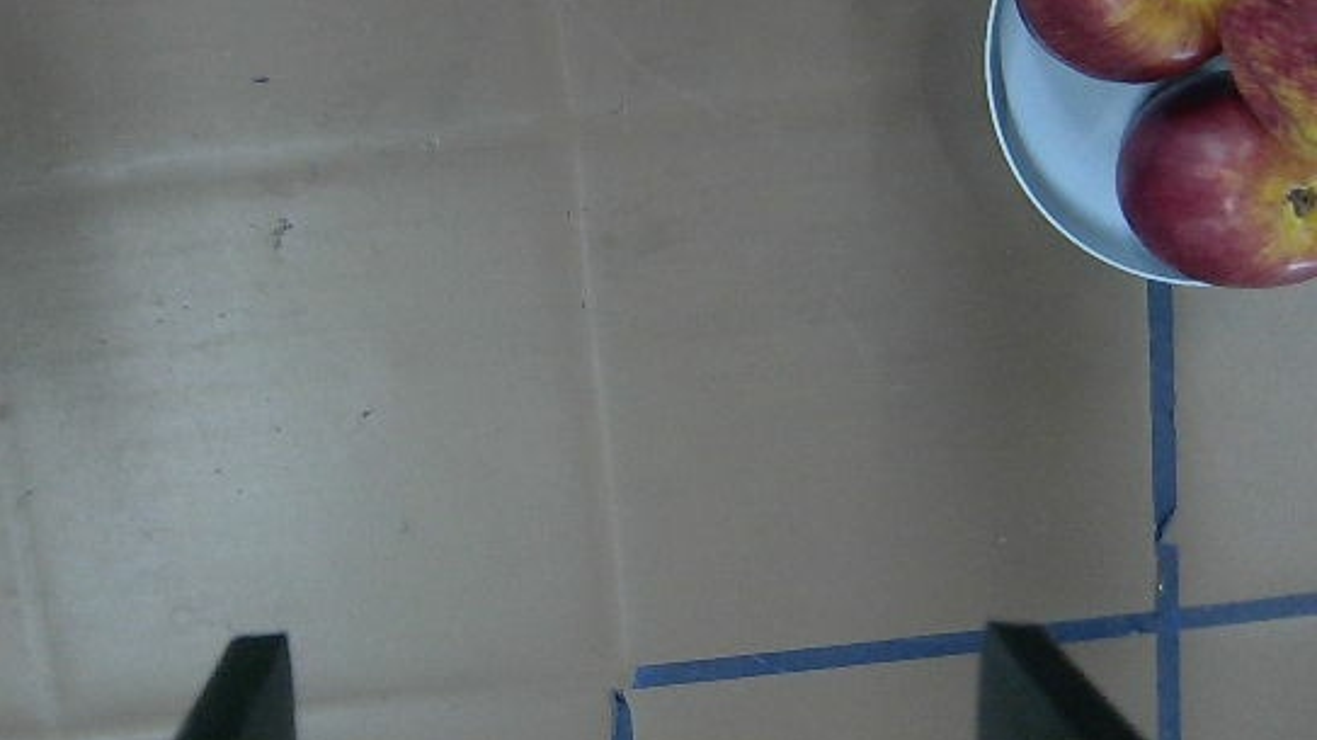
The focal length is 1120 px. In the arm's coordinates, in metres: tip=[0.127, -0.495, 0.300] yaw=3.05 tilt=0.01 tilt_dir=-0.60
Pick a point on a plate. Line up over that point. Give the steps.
Plate: at (1041, 141)
Where the gripper would land: (586, 328)
Offset right in the picture ≈ 0.181 m
Offset up in the picture ≈ 0.072 m
Picture right, in the arm's axes = (cos(yaw), sin(yaw)) = (cos(3.05), sin(3.05)) = (-0.996, 0.091)
Picture up, in the arm's axes = (-sin(yaw), cos(yaw)) = (-0.091, -0.996)
Move = offset right × picture right + offset up × picture up = 0.181 × (-0.996, 0.091) + 0.072 × (-0.091, -0.996) = (-0.187, -0.055) m
Target = tip + move = (0.127, -0.495) + (-0.187, -0.055) = (-0.060, -0.550) m
Distance to move = √((-0.187)² + (-0.055)²) = 0.195 m
Lined up before moving (within 0.02 m)? 0.195 ≥ 0.02, so no
